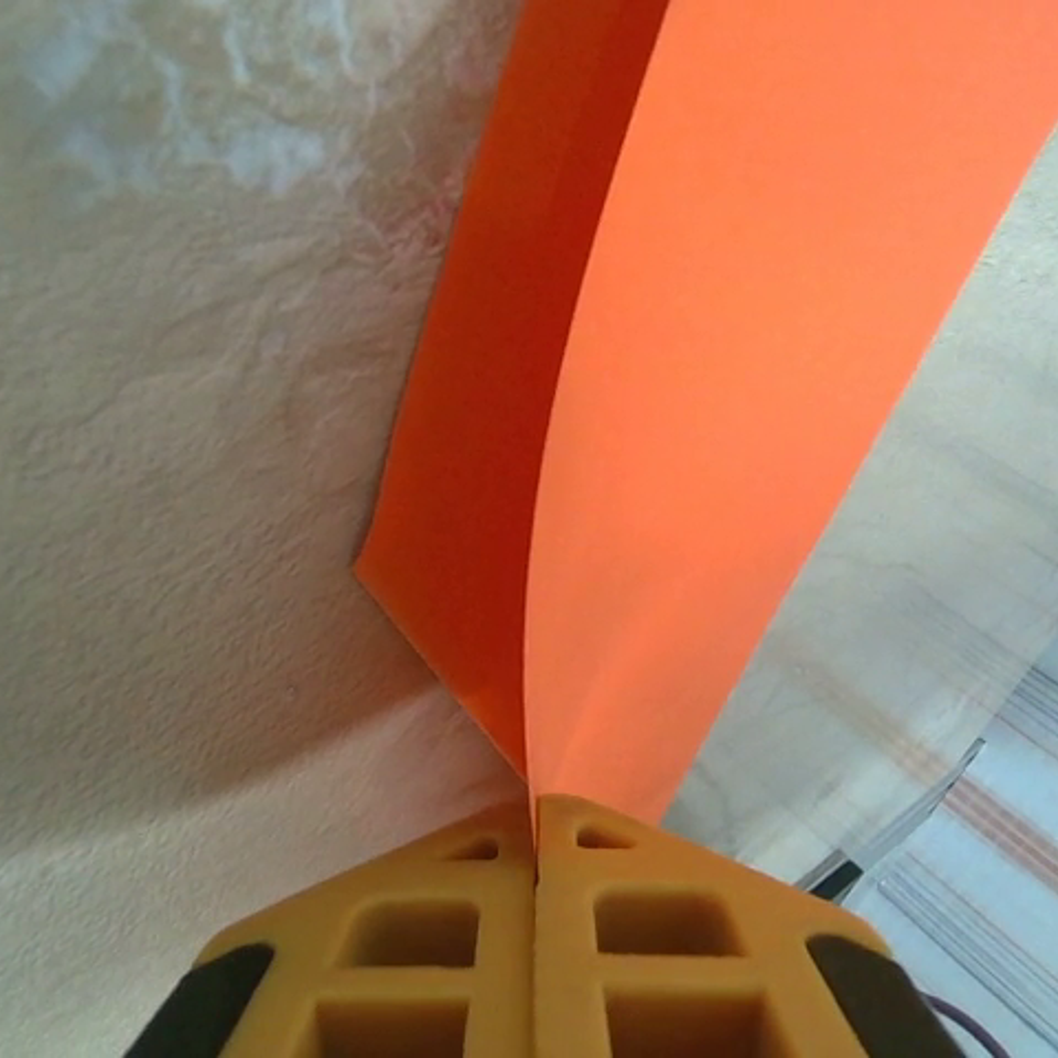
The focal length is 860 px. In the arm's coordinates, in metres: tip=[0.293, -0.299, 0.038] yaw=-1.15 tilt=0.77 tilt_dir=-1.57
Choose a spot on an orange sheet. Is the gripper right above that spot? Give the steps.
Orange sheet: at (682, 320)
Where the gripper would land: (415, 712)
Error right in the picture ≈ 0.039 m
Error up in the picture ≈ 0.041 m
Picture right, in the arm's axes = (cos(yaw), sin(yaw)) = (cos(-1.15), sin(-1.15)) = (0.408, -0.913)
Picture up, in the arm's axes = (-sin(yaw), cos(yaw)) = (0.913, 0.408)
Move = error right × picture right + error up × picture up = 0.039 × (0.408, -0.913) + 0.041 × (0.913, 0.408) = (0.053, -0.019) m
Goal = tip + move = (0.293, -0.299) + (0.053, -0.019) = (0.346, -0.318) m
Distance to move = √(0.053² + (-0.019)²) = 0.056 m
Lined up (within 0.02 m)? 0.056 ≥ 0.02, so no
